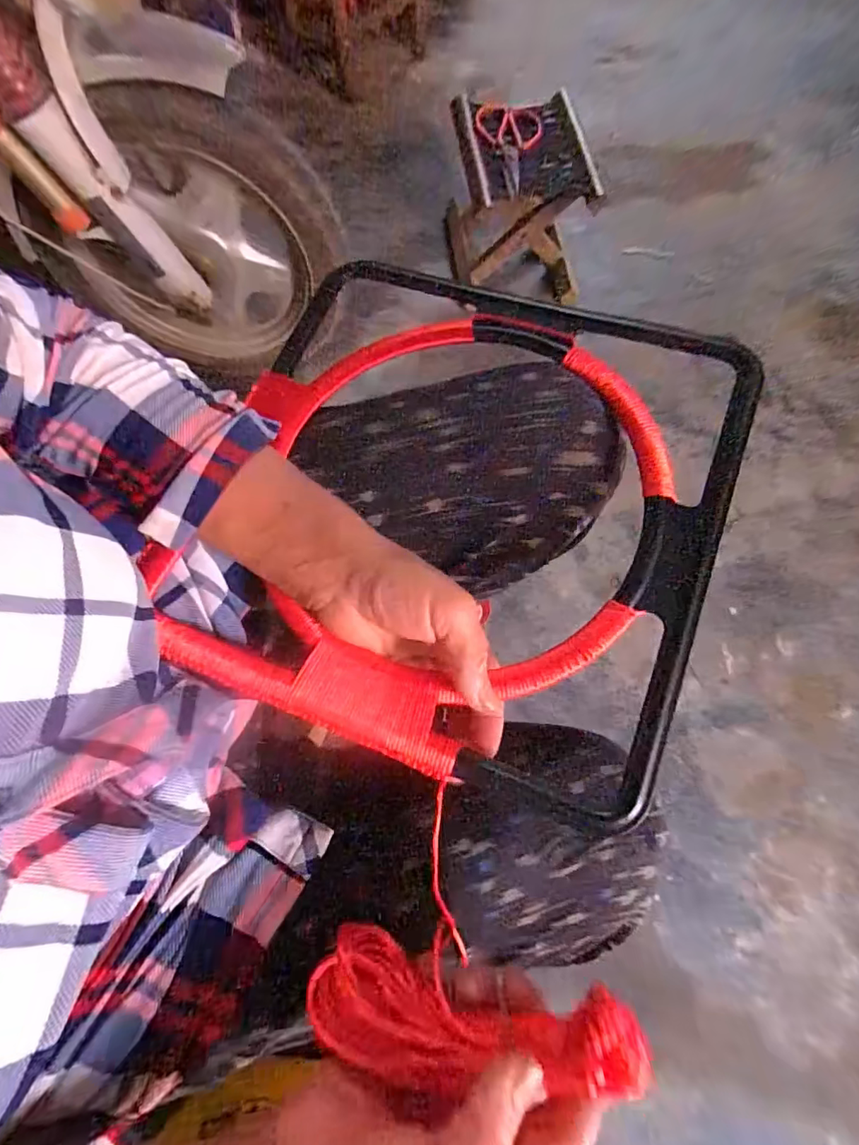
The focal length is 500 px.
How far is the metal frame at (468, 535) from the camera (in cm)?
32.2
